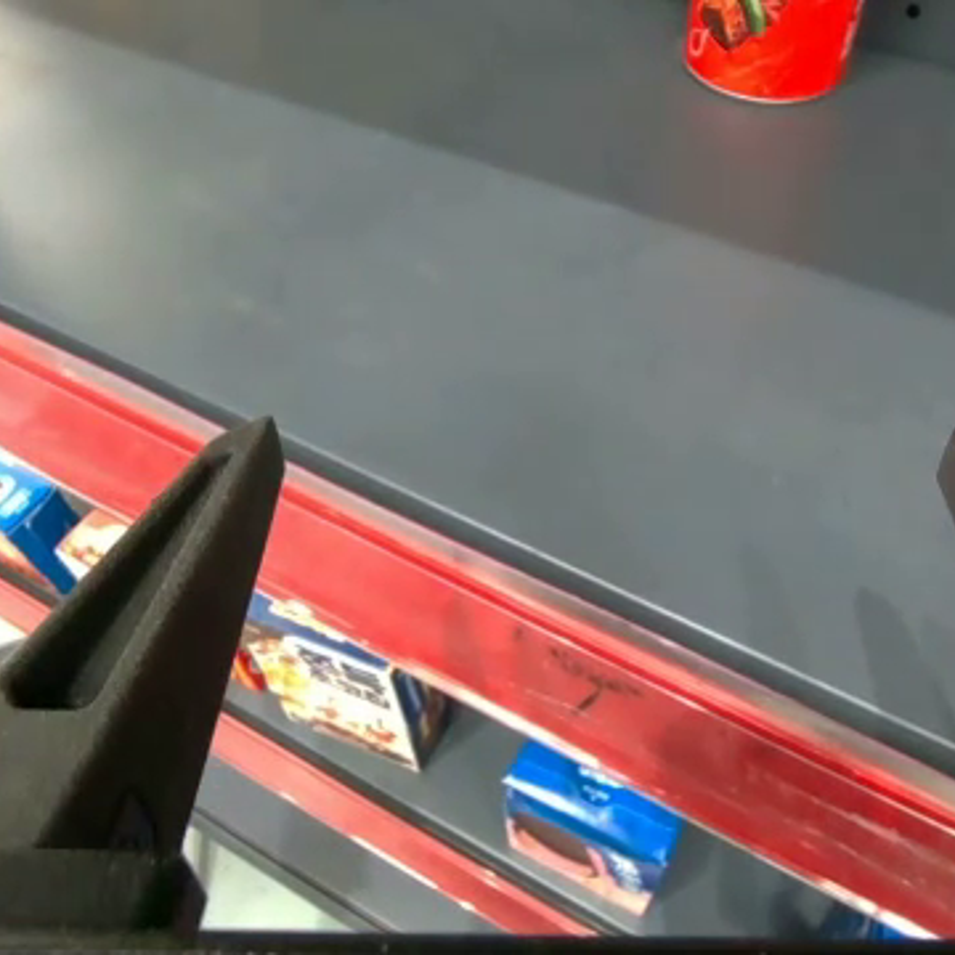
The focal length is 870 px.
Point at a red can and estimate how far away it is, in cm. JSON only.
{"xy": [767, 43], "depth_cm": 35.5}
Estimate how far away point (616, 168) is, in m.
0.326
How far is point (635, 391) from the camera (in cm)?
25.6
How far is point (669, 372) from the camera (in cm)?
26.0
